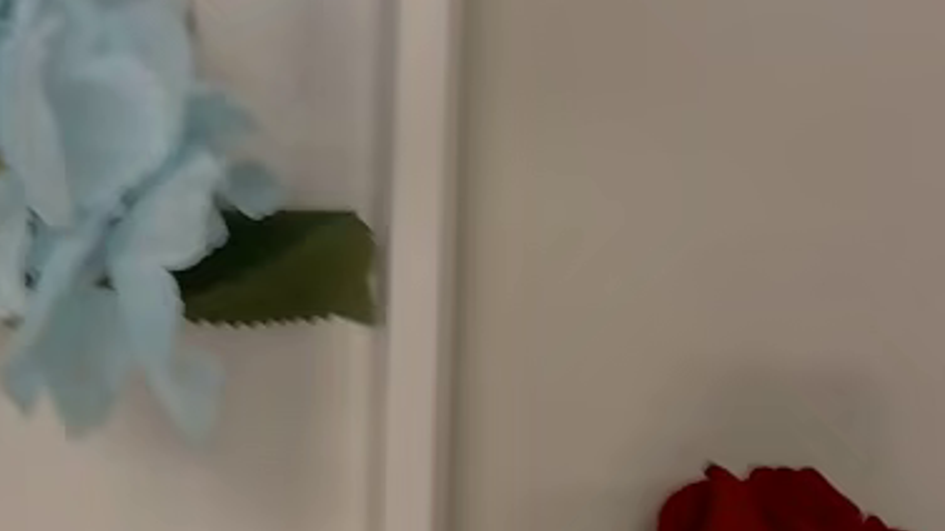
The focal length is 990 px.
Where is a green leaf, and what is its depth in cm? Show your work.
Position in the image: (297, 266)
Opposite edges: (276, 214), (276, 321)
Size in pixels = 321 - 214 = 107 px
Physical size ~ 2.8 cm
Depth = focal length * physical size / size in pixels = 990 * 2.8 / 107 = 25.9 cm
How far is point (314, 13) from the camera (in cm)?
27.4
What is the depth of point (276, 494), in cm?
28.4
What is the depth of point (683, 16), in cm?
27.5
